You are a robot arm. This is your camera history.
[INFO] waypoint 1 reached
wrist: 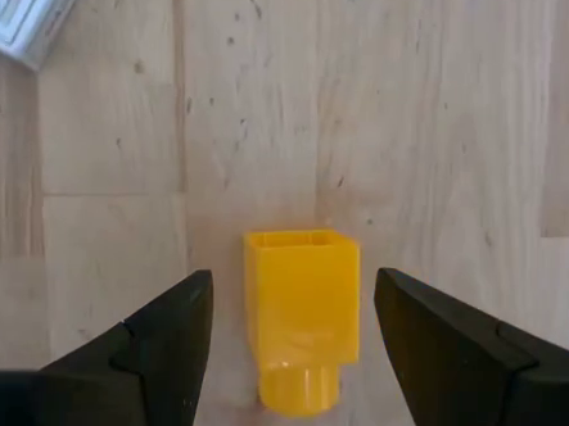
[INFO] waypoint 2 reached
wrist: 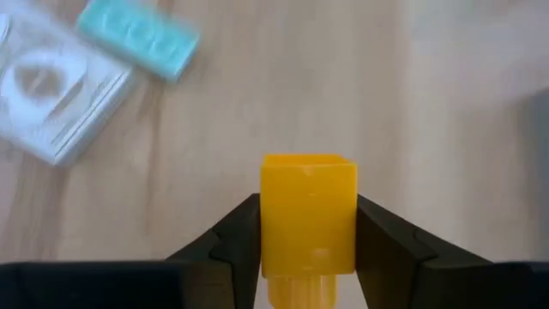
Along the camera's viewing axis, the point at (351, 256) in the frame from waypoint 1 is 12.2 cm out.
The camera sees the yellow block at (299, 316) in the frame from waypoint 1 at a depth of 12.0 cm.
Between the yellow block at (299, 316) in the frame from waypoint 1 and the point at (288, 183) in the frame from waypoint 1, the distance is 5.0 cm.
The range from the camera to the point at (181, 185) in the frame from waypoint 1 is 14.1 cm.
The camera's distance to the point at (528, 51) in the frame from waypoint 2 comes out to 28.7 cm.
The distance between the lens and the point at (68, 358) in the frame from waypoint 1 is 6.0 cm.
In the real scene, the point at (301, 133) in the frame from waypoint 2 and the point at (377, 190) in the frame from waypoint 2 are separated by 7.5 cm, point to point.
